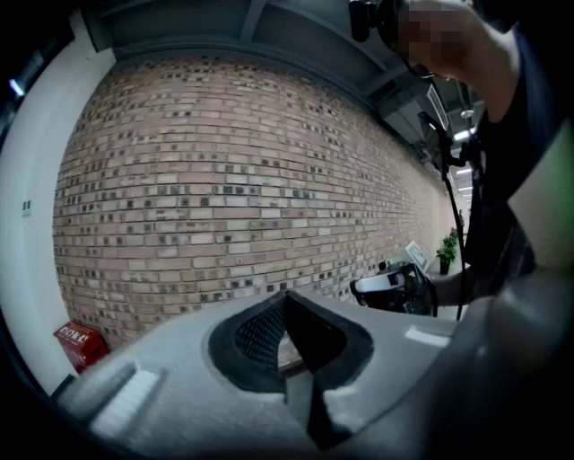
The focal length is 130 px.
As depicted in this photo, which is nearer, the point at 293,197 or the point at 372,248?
the point at 293,197

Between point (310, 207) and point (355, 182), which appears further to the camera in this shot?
point (355, 182)

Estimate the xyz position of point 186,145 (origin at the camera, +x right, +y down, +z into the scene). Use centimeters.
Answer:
(-52.4, -42.7, 55.5)

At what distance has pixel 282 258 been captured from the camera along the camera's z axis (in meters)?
0.756

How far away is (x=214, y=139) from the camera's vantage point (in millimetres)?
618

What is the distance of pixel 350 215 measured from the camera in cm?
100.1

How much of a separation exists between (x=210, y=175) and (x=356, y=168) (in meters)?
1.139

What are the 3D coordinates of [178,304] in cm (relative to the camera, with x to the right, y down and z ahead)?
(-54.0, 39.3, 51.9)

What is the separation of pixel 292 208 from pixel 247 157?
0.392m

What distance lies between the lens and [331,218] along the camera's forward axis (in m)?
0.916

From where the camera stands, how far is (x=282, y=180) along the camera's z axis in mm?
774

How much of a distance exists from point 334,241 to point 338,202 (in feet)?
0.938

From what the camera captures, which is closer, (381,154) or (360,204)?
(360,204)

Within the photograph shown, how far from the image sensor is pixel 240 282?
0.656 meters

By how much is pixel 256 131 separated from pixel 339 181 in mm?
677

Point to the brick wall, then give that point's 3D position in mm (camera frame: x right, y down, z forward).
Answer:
(232, 172), at (-278, -285, 659)

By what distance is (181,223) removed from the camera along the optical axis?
1.814 feet

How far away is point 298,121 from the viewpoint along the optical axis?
2.758 ft
